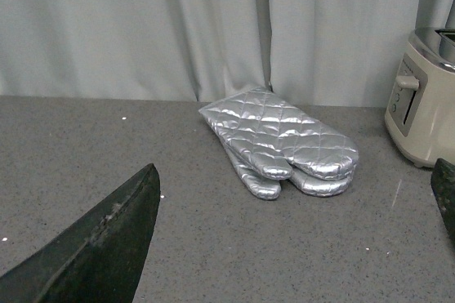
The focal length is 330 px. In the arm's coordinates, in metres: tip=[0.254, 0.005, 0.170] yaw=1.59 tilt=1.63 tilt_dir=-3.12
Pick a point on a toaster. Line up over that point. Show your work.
Toaster: at (454, 107)
Going straight down, the gripper lands: below the picture
Gap right in the picture ≈ 0.264 m
Gap up in the picture ≈ 0.322 m
Picture right, in the arm's axes = (cos(yaw), sin(yaw)) = (cos(1.59), sin(1.59)) = (-0.019, 1.000)
Picture up, in the arm's axes = (-sin(yaw), cos(yaw)) = (-1.000, -0.019)
Move = gap right × picture right + gap up × picture up = 0.264 × (-0.019, 1.000) + 0.322 × (-1.000, -0.019) = (-0.327, 0.258) m
Target = tip + move = (0.254, 0.005) + (-0.327, 0.258) = (-0.073, 0.263) m
Distance to move = √((-0.327)² + 0.258²) = 0.417 m
Lined up to begin with (within 0.02 m)? 0.417 ≥ 0.02, so no
